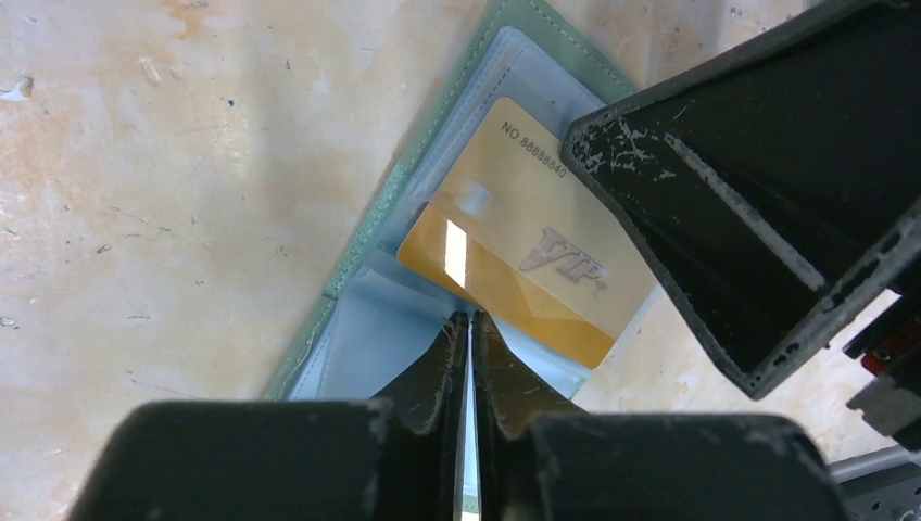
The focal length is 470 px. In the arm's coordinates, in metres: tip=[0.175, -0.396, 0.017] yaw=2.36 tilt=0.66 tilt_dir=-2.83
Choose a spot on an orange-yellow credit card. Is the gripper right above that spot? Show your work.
Orange-yellow credit card: at (521, 261)
Where the gripper would land: (461, 312)
Error right in the image ≈ 0.016 m
Error up in the image ≈ 0.019 m
Image right, in the arm's axes = (cos(yaw), sin(yaw)) = (cos(2.36), sin(2.36)) = (-0.710, 0.704)
Image up, in the arm's axes = (-sin(yaw), cos(yaw)) = (-0.704, -0.710)
Move = error right × image right + error up × image up = 0.016 × (-0.710, 0.704) + 0.019 × (-0.704, -0.710) = (-0.025, -0.002) m
Target = tip + move = (0.175, -0.396) + (-0.025, -0.002) = (0.150, -0.398) m
Distance to move = √((-0.025)² + (-0.002)²) = 0.025 m
Lined up (within 0.02 m)? 0.025 ≥ 0.02, so no
